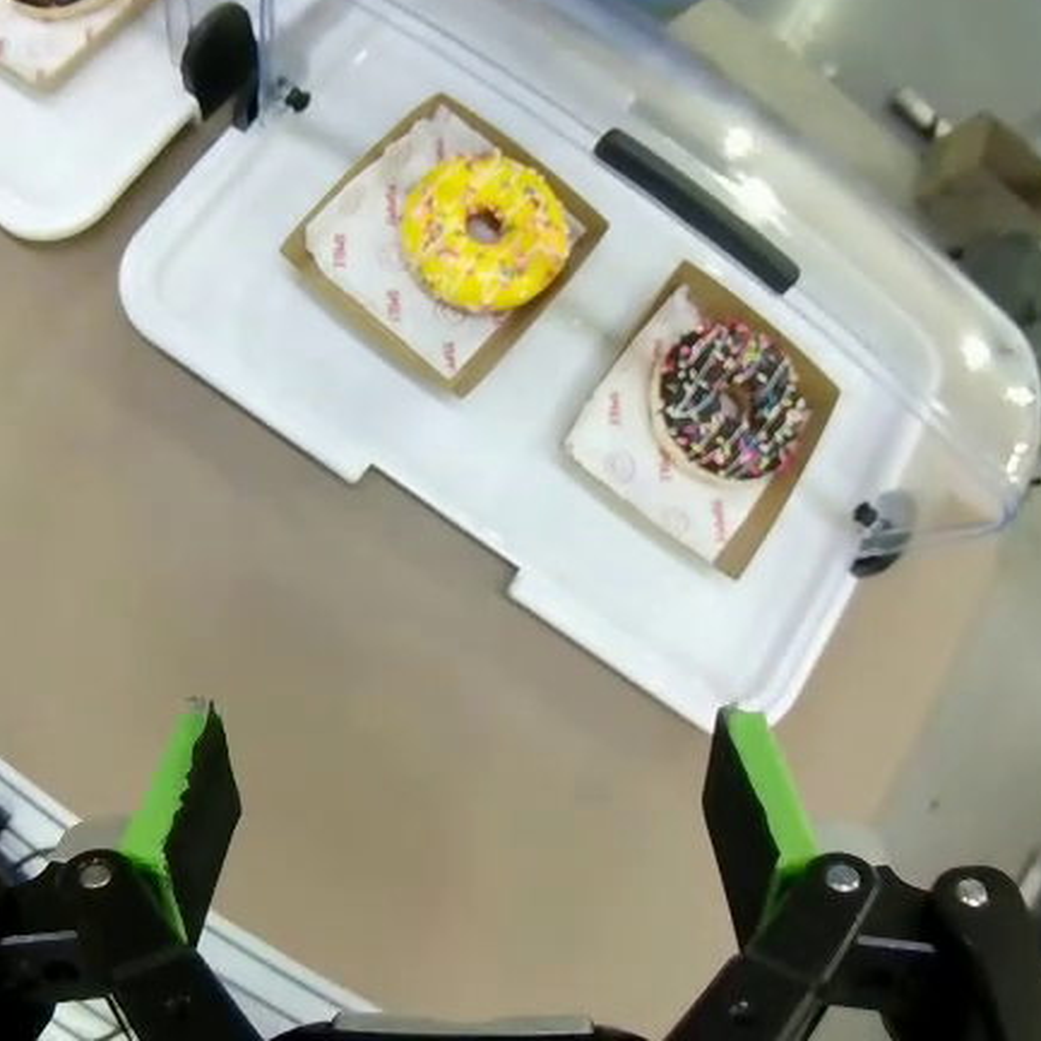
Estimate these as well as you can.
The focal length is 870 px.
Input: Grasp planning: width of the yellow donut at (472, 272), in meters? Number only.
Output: 0.093
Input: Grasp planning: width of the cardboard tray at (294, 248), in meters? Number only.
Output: 0.137
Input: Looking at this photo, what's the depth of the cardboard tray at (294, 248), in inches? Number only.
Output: 18.2
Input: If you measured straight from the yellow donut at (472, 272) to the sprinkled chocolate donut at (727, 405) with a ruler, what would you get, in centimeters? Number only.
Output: 16.8
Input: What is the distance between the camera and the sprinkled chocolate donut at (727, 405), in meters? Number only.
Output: 0.491
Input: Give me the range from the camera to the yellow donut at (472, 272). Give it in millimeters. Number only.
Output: 466
